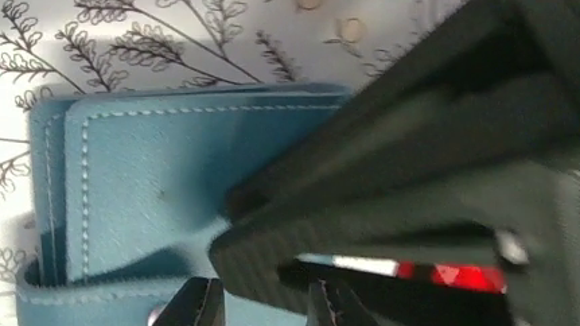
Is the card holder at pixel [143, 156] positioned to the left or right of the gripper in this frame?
left
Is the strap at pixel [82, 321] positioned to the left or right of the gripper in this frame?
left
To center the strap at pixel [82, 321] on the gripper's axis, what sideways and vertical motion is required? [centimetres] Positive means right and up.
(-4.3, -3.1)
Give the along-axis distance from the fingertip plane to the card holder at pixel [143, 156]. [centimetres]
4.1
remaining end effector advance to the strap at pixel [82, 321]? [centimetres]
2.7
